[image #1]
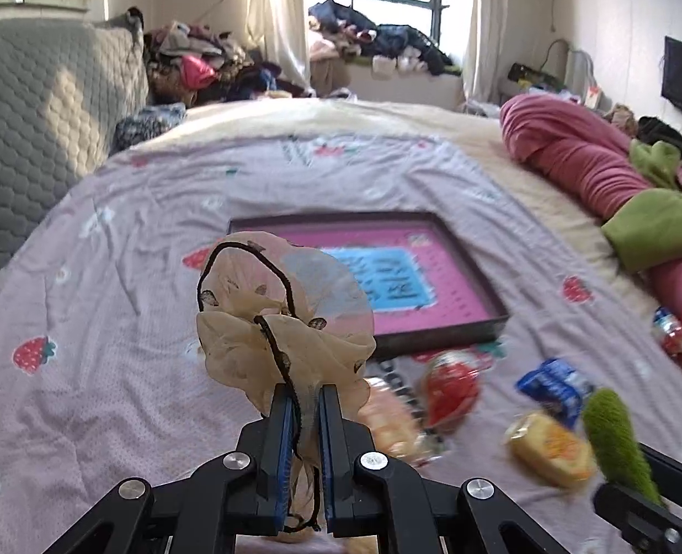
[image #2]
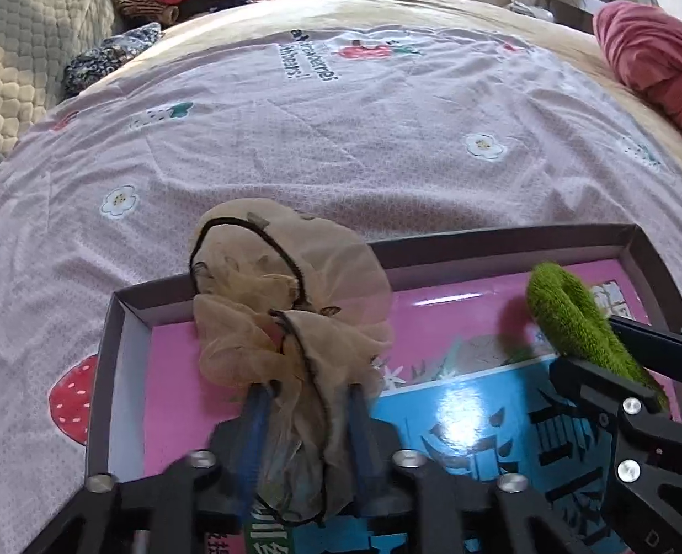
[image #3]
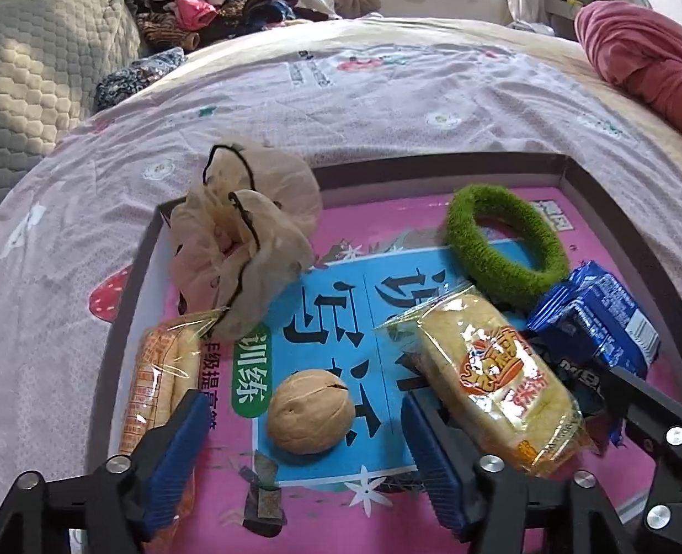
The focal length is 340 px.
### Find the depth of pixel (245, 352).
0.159 metres.

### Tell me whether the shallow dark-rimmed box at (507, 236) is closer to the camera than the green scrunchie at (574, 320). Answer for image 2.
No.

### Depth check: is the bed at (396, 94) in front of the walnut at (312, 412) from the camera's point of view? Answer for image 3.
No.

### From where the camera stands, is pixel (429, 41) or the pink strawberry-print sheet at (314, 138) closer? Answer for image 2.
The pink strawberry-print sheet at (314, 138).

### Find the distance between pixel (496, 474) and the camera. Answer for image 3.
0.066 metres.

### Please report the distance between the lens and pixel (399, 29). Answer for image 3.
0.805 metres.

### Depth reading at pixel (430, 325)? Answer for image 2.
0.151 metres.

